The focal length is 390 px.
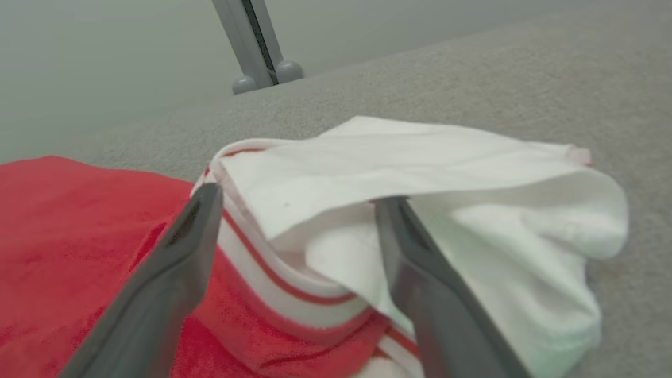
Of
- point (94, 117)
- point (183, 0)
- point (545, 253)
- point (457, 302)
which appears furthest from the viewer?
point (94, 117)

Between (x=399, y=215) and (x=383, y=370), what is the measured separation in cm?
5.5

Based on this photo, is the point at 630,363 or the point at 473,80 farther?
the point at 473,80

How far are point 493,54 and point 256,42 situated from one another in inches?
15.58

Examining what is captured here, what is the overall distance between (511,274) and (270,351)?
0.231 ft

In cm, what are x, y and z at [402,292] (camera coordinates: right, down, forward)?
(1.4, 2.2, 8.6)

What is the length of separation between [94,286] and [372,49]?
0.520m

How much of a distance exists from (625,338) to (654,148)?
8.8 centimetres

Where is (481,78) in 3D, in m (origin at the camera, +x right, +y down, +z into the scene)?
(0.083, -0.064, 0.227)

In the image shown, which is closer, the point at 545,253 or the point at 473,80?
the point at 545,253

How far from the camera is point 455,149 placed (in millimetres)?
124

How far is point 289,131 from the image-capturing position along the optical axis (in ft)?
0.757

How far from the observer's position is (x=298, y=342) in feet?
0.372

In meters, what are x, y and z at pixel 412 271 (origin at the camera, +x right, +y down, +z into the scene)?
(0.016, 0.017, 0.082)

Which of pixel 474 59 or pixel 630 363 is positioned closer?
pixel 630 363

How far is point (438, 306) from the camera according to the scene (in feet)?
0.245

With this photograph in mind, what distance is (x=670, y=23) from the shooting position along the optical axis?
22.7 cm

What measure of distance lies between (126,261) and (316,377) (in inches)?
3.33

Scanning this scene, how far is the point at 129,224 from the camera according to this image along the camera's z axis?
159 mm

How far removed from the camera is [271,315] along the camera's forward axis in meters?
0.111

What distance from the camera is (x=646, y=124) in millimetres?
172

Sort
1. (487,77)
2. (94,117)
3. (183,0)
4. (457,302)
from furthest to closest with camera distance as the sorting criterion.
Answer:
1. (94,117)
2. (183,0)
3. (487,77)
4. (457,302)

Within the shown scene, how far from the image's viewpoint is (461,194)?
111 mm
